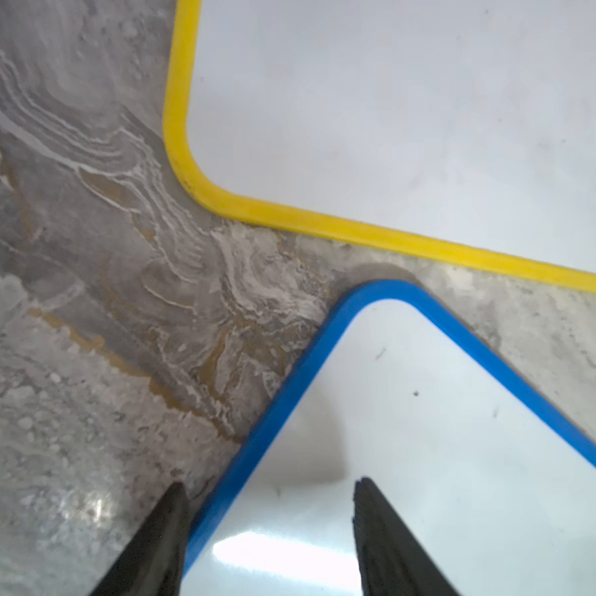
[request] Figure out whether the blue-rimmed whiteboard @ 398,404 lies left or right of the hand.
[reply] Right
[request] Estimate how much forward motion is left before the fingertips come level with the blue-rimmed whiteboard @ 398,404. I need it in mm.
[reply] 20 mm
